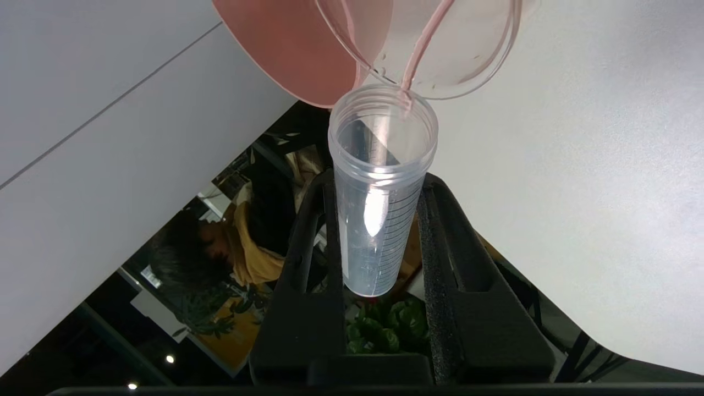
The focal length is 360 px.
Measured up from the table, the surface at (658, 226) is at 0 millimeters.
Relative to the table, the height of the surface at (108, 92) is 179 millimeters.
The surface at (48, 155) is 263 millimeters above the table.
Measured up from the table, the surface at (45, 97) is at 220 millimeters.
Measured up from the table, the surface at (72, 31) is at 167 millimeters.
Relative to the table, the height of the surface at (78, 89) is 197 millimeters.
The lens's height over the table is 193 millimeters.
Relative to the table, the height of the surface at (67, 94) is 207 millimeters.
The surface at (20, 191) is 307 millimeters above the table.
